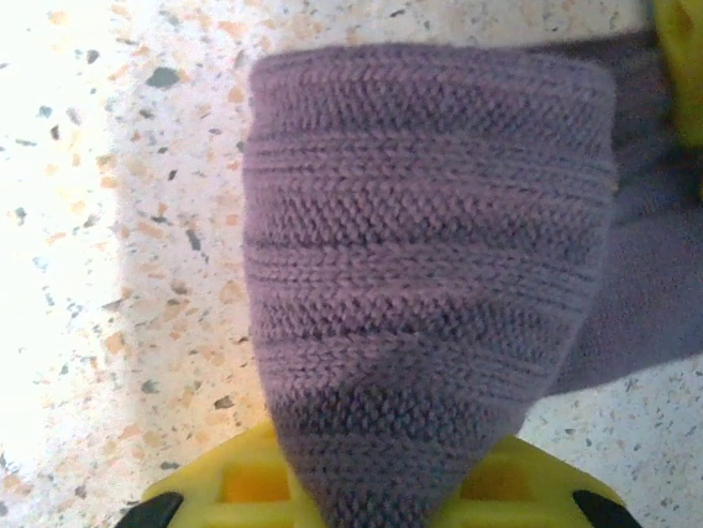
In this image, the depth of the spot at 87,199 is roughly 3 inches.
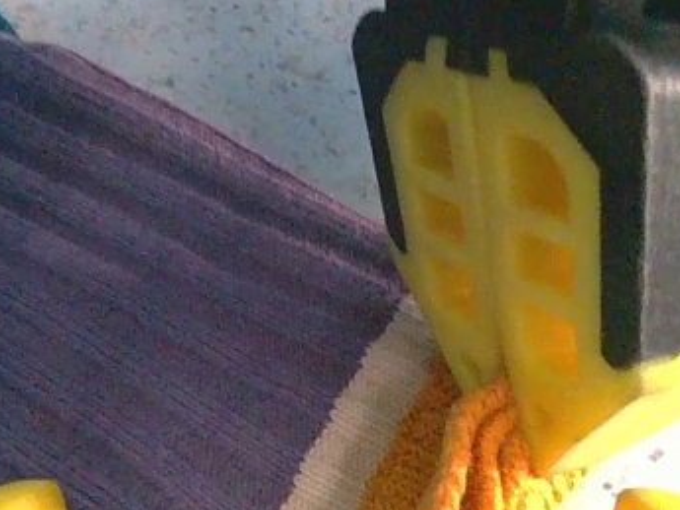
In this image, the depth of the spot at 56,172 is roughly 7 inches.
